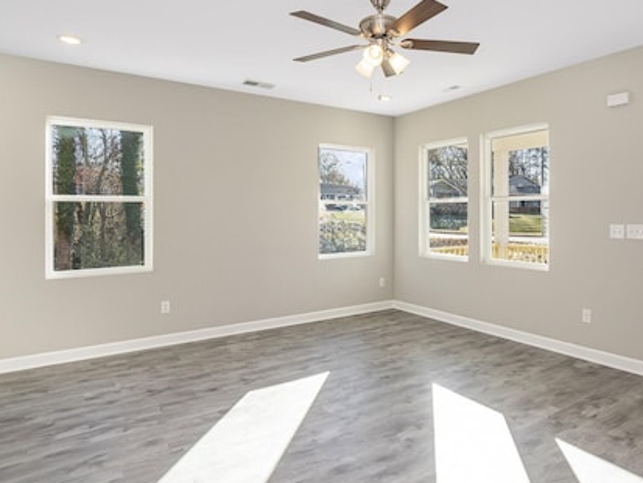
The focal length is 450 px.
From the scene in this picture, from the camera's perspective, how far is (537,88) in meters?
4.26

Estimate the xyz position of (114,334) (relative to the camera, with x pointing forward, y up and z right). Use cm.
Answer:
(478, -90, -200)

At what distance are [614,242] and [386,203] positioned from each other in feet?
10.5

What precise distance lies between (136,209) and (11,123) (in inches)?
48.4

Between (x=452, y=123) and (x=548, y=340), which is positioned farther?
(x=452, y=123)

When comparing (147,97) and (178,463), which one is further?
(147,97)

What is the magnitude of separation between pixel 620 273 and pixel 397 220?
3181 mm

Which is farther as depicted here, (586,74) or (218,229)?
(218,229)

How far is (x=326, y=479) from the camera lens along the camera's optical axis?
7.84ft

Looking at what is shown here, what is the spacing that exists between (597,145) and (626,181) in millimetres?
431

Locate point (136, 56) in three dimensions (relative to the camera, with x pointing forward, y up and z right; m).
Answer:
(4.17, 1.64, -1.61)

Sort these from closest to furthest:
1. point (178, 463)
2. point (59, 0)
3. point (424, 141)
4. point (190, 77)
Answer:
point (178, 463), point (59, 0), point (190, 77), point (424, 141)

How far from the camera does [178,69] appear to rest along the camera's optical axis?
4489 mm

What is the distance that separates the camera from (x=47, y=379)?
162 inches

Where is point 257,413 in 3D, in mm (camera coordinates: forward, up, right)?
(3211, -1177, -414)

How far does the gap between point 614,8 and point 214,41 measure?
2995 mm

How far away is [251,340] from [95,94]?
2900 mm

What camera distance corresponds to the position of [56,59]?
4367mm

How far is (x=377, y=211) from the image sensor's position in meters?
6.30

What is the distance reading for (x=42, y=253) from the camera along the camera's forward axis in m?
4.47

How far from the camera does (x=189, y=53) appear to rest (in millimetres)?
4031

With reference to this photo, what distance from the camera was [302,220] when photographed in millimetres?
5730

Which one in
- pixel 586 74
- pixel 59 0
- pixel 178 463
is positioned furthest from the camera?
pixel 586 74
